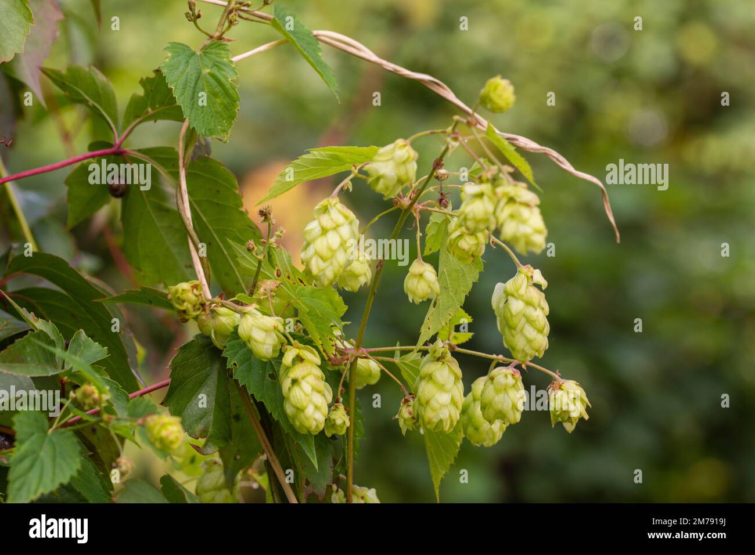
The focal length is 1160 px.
### To pick up the green hop cone at pixel x=522, y=313, how wide is it across?
0.018 metres.

### What is the length of the green hop cone at pixel x=522, y=313 at its widest or tallest, whichever is longer?
0.033 metres.

### What's the distance from my viewpoint to the red plant stem at pixel x=130, y=396?
0.438 metres.

### distance camera the green leaf at pixel x=265, y=388
0.421 metres.

### Let me know the depth of the twining stem at pixel x=367, y=316.
0.427 metres.

